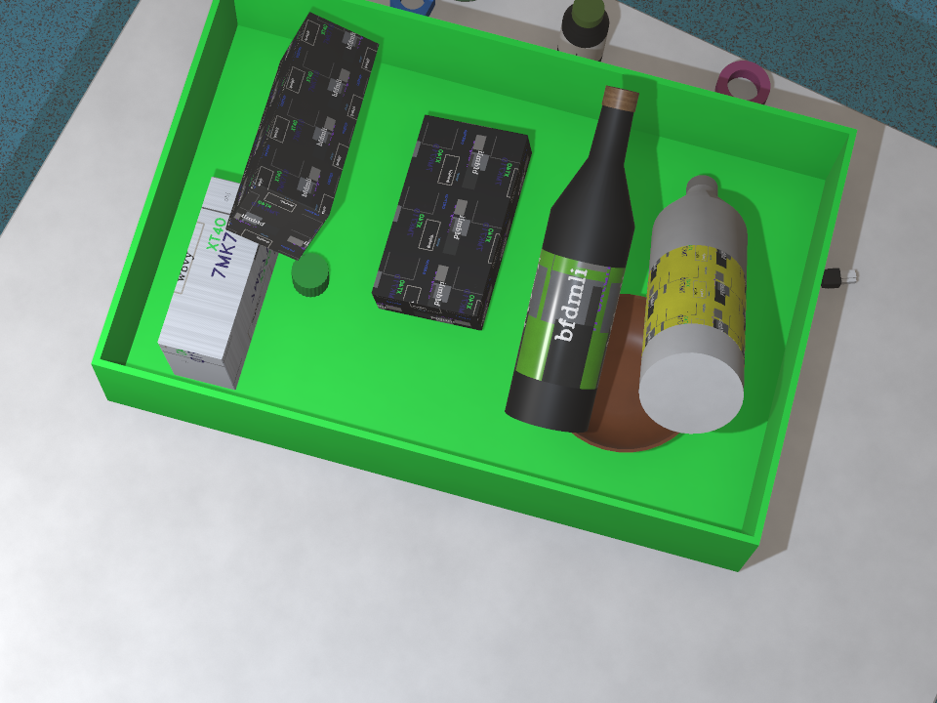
Q1. Along the viewing direction, how far away is the plug near [837, 277] (meters)?
A1. 2.10 m

Q2. distance from camera to the bottle near [578, 282] (meters)?
A2. 1.93 m

Q3. How far is the box near [452, 222] from where the picture was taken (meters)?
A3. 2.06 m

Q4. How far apart are the box near [452, 222] and the surface at [128, 515] in real space, point to point (meters)?
A4. 0.40 m

Q5. Measure how far the bottle near [578, 282] and the plug near [837, 277] are from each other. Measure in meters.
A5. 0.30 m

Q6. Give me the direct distance from the cap near [310, 275] to the surface at [626, 372]. Measure in meters.
A6. 0.31 m

